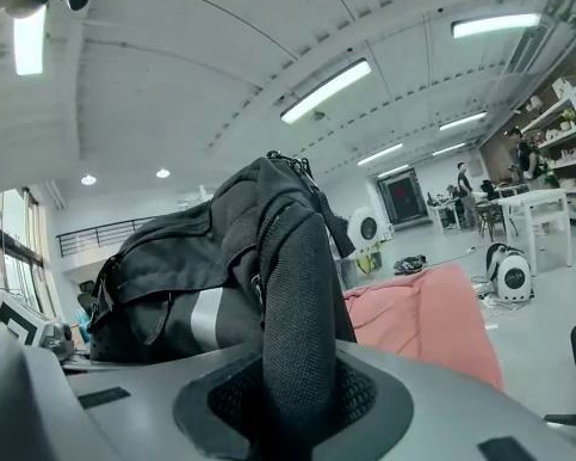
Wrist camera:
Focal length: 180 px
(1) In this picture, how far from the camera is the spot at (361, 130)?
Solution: 331.2 centimetres.
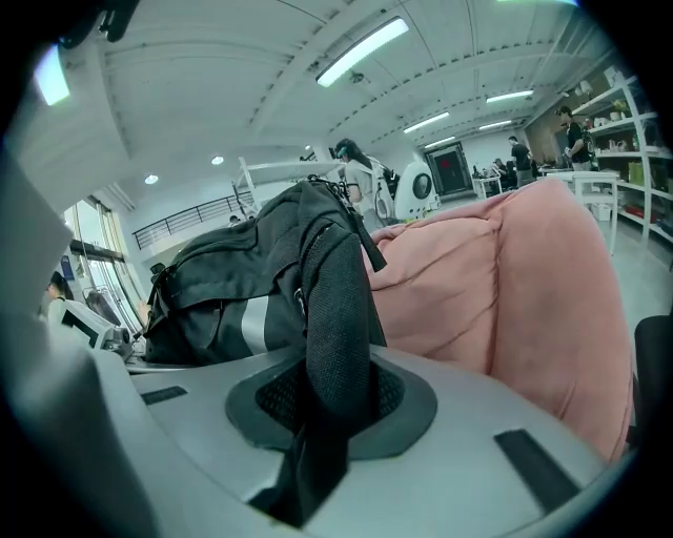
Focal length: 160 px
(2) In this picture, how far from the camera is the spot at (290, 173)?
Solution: 225.4 centimetres.
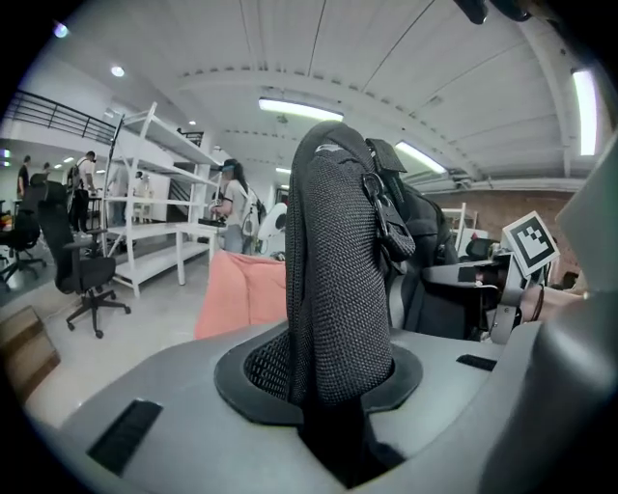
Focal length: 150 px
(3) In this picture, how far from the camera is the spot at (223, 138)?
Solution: 290.8 centimetres.
